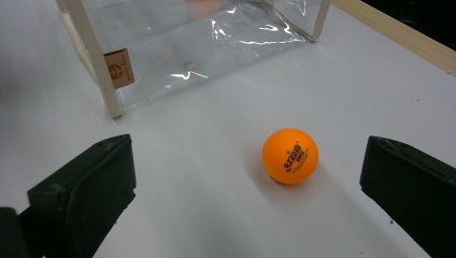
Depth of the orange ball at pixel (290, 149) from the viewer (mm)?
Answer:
152 mm
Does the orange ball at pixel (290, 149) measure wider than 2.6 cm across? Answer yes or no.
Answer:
Yes
